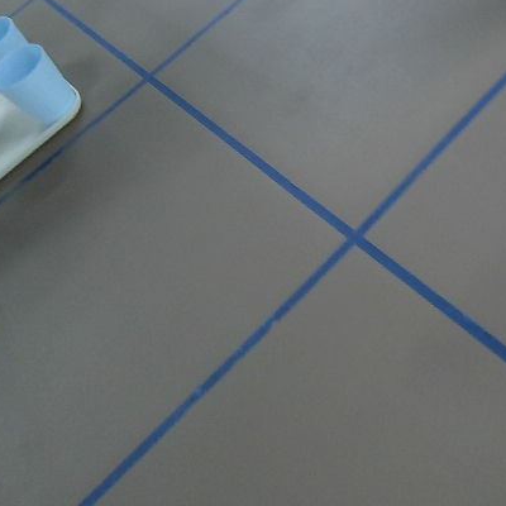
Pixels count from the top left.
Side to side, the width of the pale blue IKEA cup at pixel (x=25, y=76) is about 6.6 centimeters.
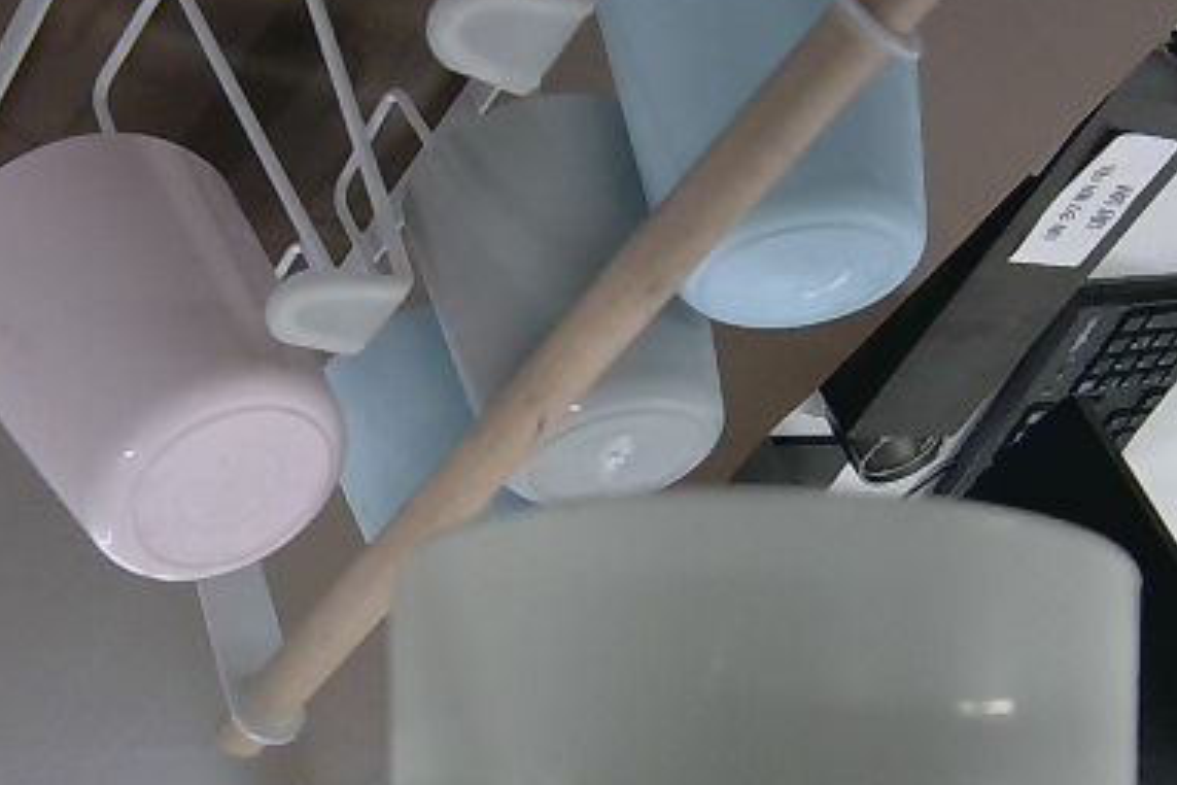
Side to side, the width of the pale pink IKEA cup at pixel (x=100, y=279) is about 6.2 centimeters.
